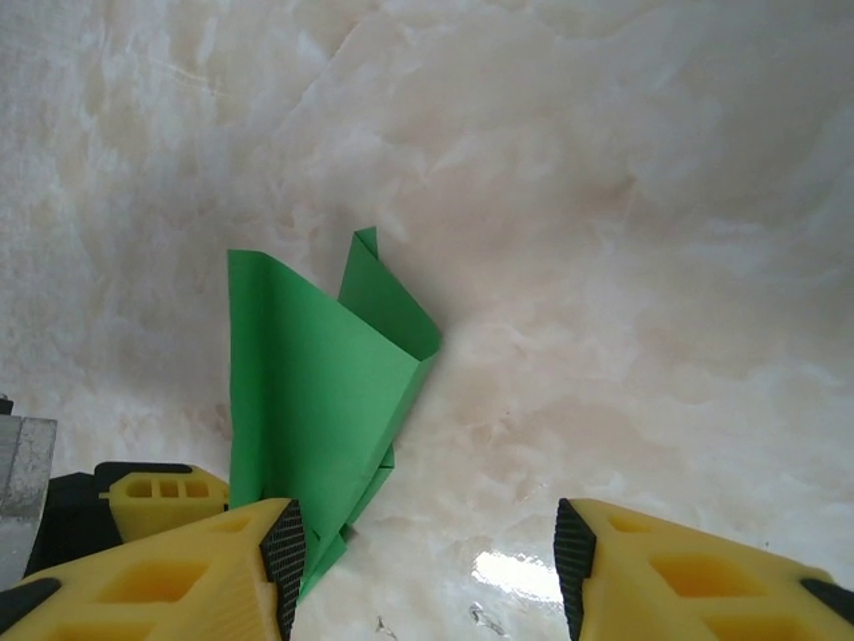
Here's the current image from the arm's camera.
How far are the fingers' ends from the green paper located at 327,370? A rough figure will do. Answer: 10 centimetres.
